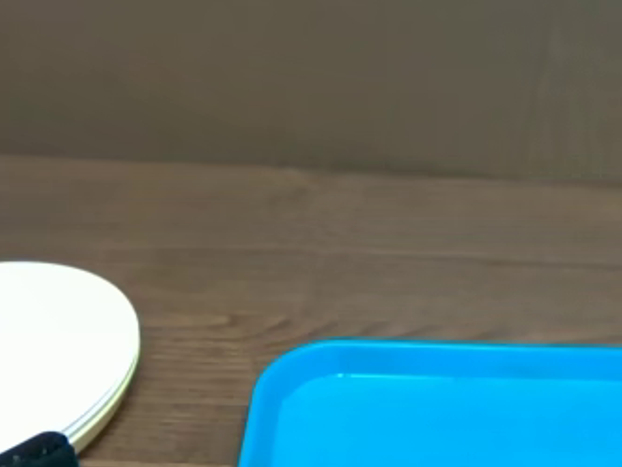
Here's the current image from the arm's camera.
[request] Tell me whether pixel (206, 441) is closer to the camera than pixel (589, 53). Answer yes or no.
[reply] Yes
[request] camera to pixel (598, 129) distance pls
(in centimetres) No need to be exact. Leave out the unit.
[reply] 57
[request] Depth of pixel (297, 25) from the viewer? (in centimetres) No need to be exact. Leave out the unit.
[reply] 56
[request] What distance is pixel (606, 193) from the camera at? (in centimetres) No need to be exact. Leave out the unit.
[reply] 58
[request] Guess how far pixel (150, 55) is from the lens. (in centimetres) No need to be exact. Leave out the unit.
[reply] 60
